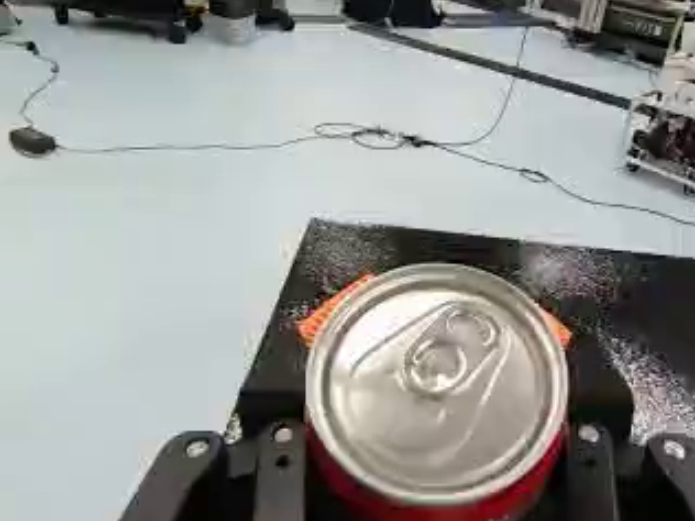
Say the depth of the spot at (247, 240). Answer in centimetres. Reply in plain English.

The spot at (247, 240) is at a depth of 185.2 cm.

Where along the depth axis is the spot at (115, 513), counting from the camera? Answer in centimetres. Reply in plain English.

In camera coordinates, the spot at (115, 513) has a depth of 108.2 cm.

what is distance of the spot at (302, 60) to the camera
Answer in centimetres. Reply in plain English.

Along the camera's viewing axis, the spot at (302, 60) is 385.3 cm out.

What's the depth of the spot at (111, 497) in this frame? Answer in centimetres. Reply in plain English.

Along the camera's viewing axis, the spot at (111, 497) is 110.0 cm out.

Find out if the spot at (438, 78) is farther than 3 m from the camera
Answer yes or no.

yes

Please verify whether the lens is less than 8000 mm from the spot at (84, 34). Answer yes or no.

yes

